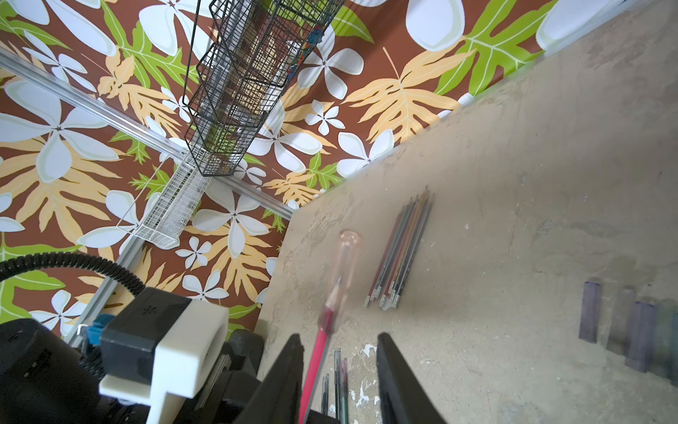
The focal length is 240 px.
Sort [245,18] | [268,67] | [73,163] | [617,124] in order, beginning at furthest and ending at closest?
[73,163] → [268,67] → [245,18] → [617,124]

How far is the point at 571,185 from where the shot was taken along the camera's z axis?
0.838ft

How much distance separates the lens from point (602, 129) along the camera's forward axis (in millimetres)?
255

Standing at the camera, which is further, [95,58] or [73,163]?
[73,163]

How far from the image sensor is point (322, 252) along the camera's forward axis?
2.061 ft

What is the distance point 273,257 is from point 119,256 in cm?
45.6

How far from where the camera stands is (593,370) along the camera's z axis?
19.1 centimetres

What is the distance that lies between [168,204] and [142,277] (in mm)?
215

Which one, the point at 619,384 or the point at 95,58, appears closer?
the point at 619,384

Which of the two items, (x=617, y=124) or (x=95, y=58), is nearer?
(x=617, y=124)

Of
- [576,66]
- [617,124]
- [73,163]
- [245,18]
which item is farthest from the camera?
[73,163]

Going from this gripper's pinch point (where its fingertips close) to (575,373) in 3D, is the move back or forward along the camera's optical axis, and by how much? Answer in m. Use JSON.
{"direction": "forward", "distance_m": 0.103}

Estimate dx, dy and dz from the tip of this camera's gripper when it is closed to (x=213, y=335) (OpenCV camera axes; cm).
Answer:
(-6.2, 0.7, 2.3)

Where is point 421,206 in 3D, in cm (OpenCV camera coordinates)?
(14.6, -0.8, 41.1)

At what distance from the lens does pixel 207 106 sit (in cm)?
57.9

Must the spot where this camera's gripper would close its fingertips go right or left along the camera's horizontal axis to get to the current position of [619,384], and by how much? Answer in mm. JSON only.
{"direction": "right", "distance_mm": 212}

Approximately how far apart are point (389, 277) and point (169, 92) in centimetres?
68.3

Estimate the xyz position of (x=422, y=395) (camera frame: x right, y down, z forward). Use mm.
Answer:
(23, 47, 65)

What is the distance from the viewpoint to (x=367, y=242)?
0.49 meters

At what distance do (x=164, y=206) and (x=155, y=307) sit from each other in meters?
0.68

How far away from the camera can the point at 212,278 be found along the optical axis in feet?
2.61

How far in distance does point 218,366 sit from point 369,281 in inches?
11.90

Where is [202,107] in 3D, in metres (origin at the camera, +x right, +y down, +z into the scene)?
(-0.332, -0.238, 0.585)

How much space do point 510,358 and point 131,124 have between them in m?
1.03

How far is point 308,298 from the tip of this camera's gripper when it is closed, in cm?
51.8

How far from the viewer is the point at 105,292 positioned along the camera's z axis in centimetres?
61.2

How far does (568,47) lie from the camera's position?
326 millimetres
